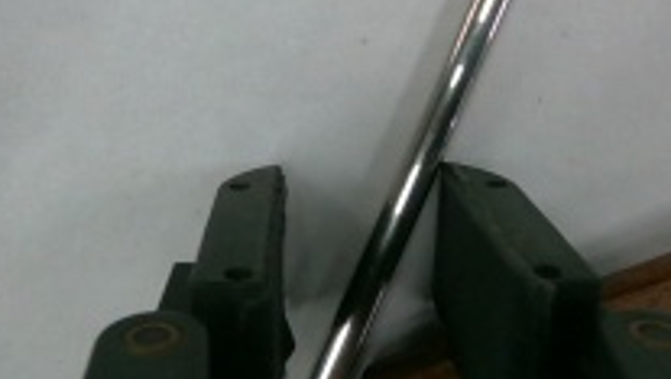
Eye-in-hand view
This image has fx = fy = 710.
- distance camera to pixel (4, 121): 10.5cm
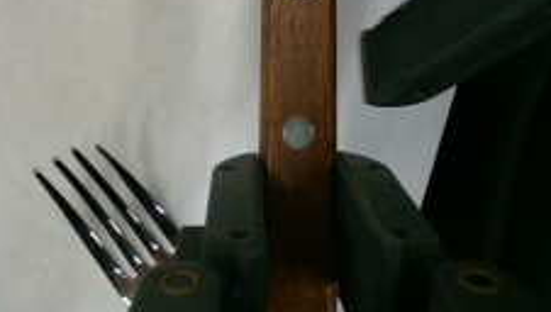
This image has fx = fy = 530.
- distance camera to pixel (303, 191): 9.0cm
